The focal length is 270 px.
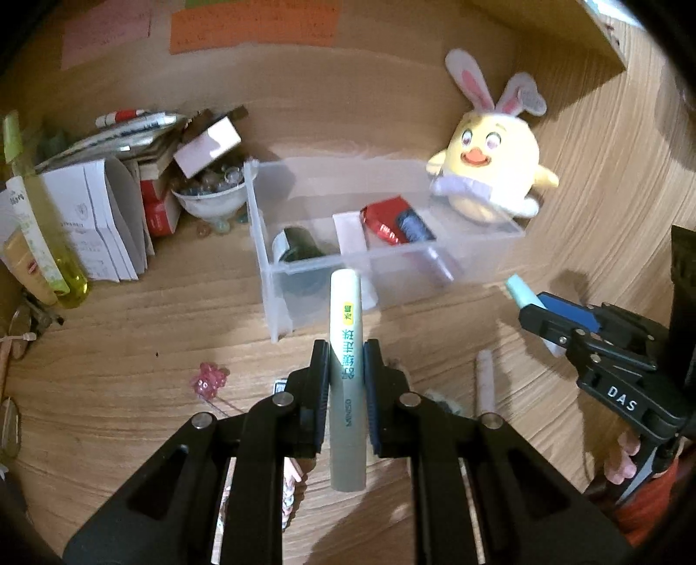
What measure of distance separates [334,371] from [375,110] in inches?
14.08

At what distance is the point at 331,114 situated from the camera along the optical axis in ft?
1.029

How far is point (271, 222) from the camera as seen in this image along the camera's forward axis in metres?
0.297

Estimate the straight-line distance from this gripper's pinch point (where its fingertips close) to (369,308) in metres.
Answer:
0.097

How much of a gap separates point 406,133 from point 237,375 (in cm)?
39.4

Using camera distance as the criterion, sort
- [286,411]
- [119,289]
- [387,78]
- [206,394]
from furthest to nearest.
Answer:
[387,78] → [119,289] → [206,394] → [286,411]

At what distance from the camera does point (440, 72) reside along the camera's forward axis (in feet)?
0.965

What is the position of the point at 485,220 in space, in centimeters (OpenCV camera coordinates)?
(16.3, -7.1, 28.1)

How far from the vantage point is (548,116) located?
0.271m

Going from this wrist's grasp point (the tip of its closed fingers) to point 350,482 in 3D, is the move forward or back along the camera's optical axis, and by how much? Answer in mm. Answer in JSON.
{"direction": "back", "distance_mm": 44}

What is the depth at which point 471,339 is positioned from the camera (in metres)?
0.224

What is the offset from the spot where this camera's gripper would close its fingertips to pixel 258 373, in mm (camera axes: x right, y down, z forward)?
(-64, 32, 47)

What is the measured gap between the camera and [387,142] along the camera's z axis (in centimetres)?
37.0

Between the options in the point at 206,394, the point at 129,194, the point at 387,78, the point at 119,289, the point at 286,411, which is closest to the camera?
the point at 286,411

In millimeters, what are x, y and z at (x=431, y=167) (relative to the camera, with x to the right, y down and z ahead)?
(112, -153, 325)

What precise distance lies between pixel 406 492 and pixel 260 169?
0.303 metres

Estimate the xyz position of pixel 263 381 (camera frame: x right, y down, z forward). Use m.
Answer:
(-0.059, 0.071, 0.174)

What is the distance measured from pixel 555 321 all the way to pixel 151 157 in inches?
13.87

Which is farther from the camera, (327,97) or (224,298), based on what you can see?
(327,97)

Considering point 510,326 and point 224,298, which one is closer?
point 224,298

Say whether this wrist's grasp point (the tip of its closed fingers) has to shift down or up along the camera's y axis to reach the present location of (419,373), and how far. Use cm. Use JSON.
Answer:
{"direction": "down", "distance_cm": 3.7}

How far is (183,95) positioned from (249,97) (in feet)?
0.287

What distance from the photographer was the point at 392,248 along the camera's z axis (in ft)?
0.575

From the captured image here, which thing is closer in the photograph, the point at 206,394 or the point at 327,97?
the point at 206,394

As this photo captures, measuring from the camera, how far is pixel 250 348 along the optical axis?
190 millimetres

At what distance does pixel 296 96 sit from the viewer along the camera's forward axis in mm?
280

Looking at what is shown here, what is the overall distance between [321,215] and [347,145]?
0.128 meters
